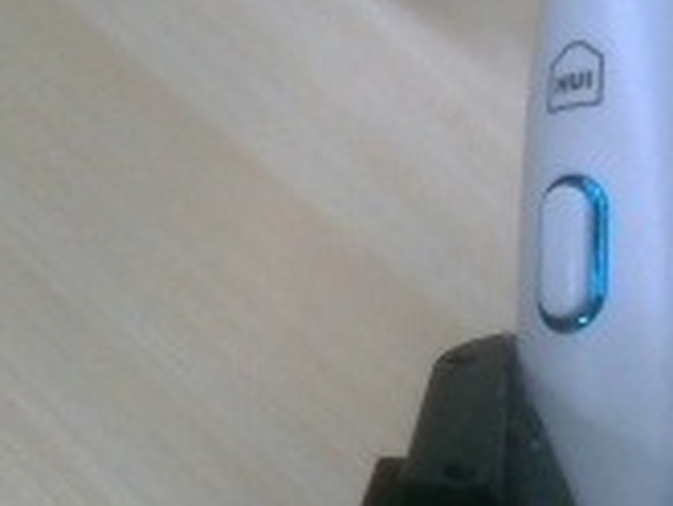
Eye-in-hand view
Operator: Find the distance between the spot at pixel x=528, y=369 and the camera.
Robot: Depth: 0.091 m.
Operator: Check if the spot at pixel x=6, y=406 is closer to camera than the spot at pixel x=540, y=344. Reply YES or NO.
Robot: NO
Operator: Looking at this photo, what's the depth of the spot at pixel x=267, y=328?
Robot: Maybe 0.215 m.
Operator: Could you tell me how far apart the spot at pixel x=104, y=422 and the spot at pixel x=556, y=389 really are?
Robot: Straight line: 0.157 m.
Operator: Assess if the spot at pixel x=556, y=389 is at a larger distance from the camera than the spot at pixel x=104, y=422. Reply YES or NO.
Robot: NO
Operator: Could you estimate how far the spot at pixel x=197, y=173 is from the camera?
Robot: About 0.231 m.
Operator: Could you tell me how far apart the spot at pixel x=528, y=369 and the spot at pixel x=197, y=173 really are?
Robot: Around 0.152 m, point to point.
